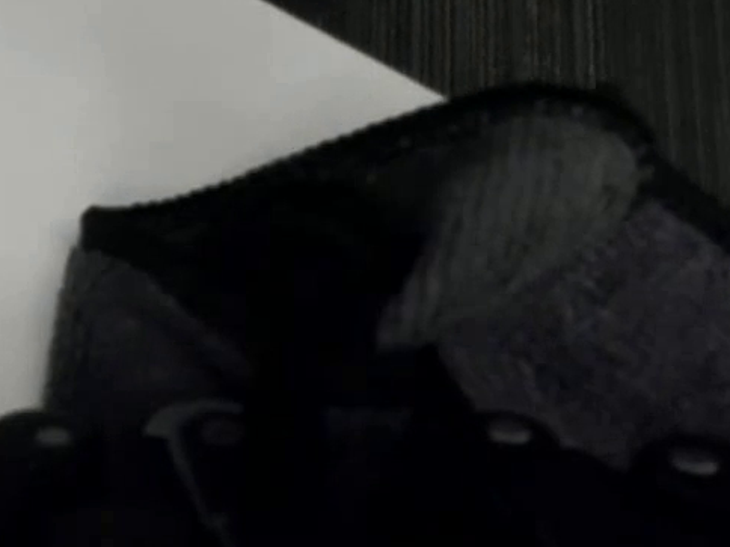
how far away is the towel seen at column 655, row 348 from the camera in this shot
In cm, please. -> 16.4 cm from the camera.
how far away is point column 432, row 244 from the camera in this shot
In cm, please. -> 15.9 cm from the camera.
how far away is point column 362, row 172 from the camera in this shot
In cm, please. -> 16.4 cm from the camera.
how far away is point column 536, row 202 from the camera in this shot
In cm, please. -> 16.1 cm from the camera.
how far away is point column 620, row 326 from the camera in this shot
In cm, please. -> 16.4 cm from the camera.
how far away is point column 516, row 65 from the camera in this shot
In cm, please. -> 108.6 cm from the camera.
